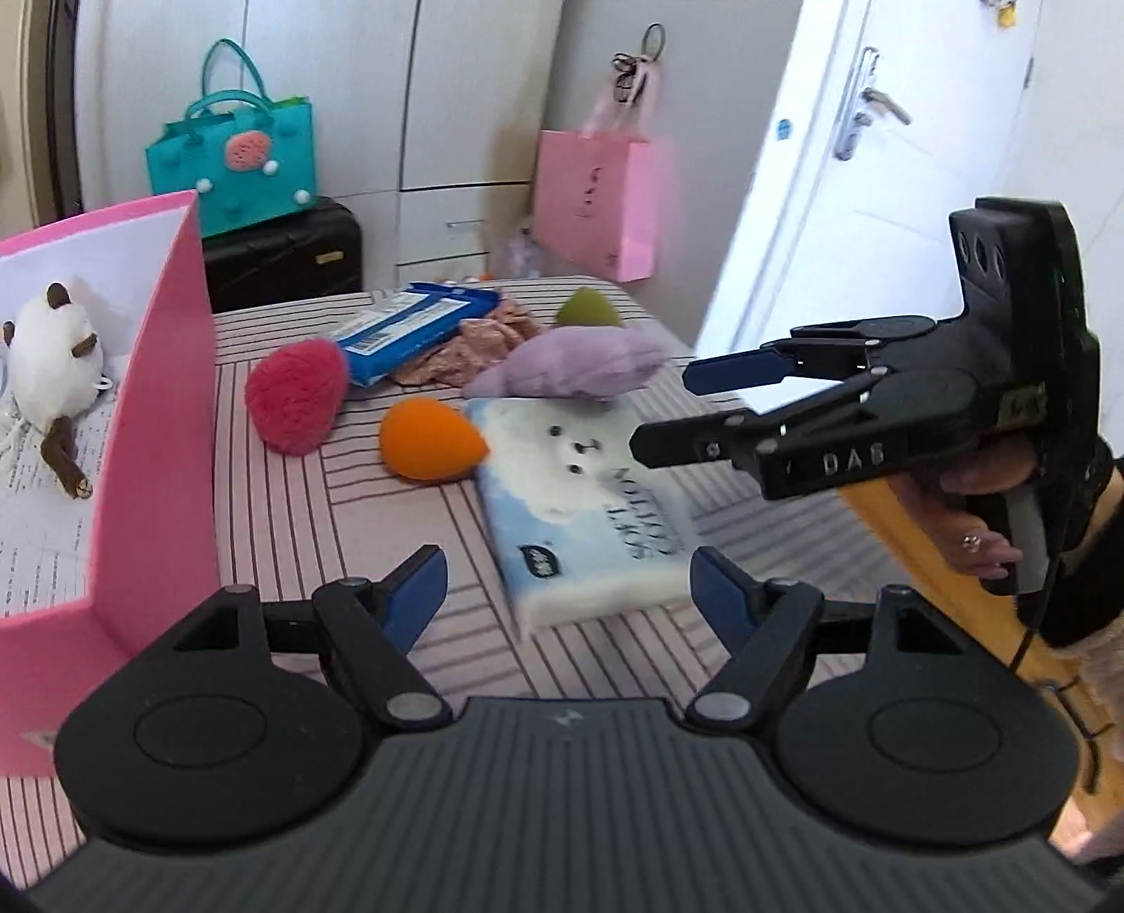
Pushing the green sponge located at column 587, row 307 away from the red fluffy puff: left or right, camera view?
Right.

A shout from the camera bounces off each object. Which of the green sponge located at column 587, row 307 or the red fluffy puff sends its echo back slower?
The green sponge.

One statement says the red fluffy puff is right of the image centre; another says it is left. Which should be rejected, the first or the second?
The first.

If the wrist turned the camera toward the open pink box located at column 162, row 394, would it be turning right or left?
Left.

